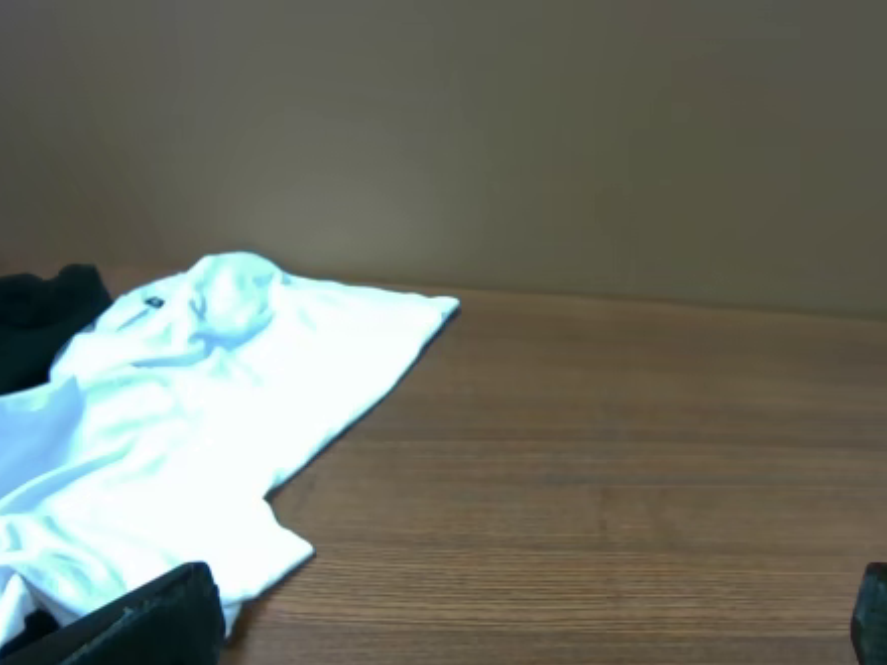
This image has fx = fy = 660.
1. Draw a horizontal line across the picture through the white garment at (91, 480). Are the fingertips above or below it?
below
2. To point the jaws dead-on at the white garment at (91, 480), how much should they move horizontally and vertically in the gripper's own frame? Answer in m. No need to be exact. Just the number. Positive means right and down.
(-0.23, 0.13)
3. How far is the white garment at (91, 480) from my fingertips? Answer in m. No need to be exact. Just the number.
0.34
